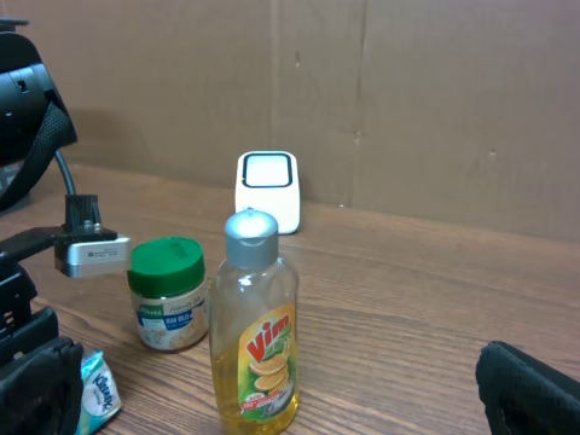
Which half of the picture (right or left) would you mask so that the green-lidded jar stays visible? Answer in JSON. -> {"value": "right"}
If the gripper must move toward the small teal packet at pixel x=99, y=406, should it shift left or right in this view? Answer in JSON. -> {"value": "left"}
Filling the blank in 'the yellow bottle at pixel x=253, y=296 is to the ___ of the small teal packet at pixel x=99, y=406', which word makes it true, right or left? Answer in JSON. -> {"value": "right"}
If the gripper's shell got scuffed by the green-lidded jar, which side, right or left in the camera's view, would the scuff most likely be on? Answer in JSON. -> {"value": "left"}
